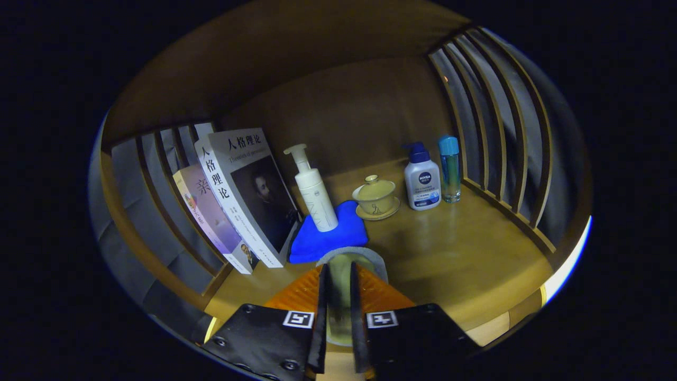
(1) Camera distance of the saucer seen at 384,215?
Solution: It's 298 mm away.
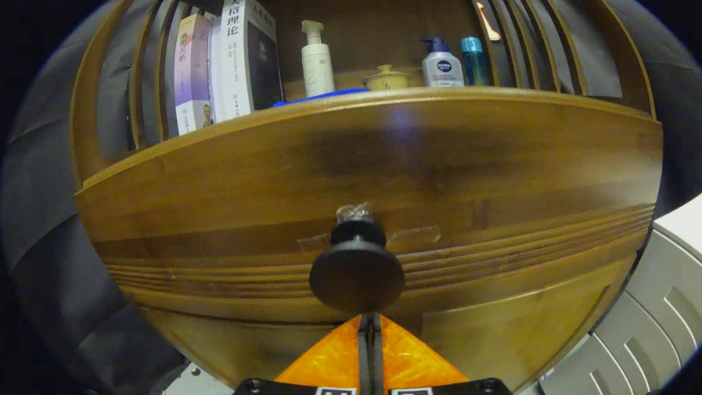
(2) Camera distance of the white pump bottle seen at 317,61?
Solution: It's 318 mm away.
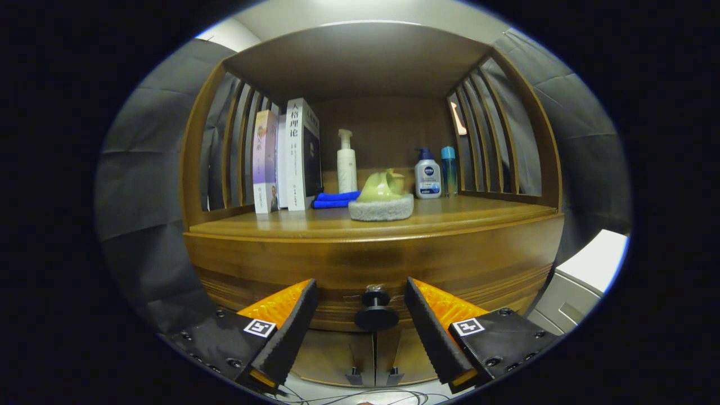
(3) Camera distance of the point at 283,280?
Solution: It's 161 mm away.
